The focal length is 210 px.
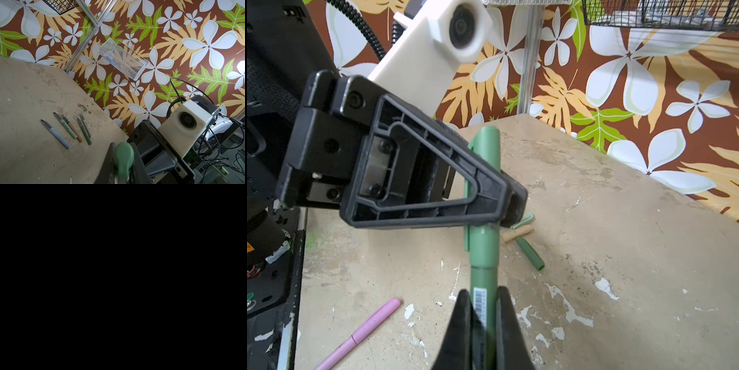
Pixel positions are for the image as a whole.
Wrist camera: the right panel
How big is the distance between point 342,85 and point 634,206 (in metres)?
0.50

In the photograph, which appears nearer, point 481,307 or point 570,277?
point 481,307

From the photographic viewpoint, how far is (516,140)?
0.64m

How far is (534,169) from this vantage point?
0.52 meters

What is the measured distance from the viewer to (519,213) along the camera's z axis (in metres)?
0.09

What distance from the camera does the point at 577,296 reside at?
0.30 m

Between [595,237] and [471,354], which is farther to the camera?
[595,237]

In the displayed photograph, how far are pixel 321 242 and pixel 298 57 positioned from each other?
1.032 feet

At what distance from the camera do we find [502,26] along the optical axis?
64.8 cm

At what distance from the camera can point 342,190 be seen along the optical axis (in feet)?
0.35

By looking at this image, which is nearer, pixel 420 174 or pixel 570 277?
pixel 420 174

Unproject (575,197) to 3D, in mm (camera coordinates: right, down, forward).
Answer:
(171, 26, 451)

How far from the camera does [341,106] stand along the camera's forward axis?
0.09 m

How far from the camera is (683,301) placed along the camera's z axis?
0.994ft

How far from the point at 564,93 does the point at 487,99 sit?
0.26 metres

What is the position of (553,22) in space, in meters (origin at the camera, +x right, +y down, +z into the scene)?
(0.184, -0.470, 0.657)

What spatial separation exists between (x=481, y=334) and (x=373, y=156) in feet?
0.29

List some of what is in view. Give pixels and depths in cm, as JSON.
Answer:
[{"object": "green pen", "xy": [483, 275], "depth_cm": 8.3}]
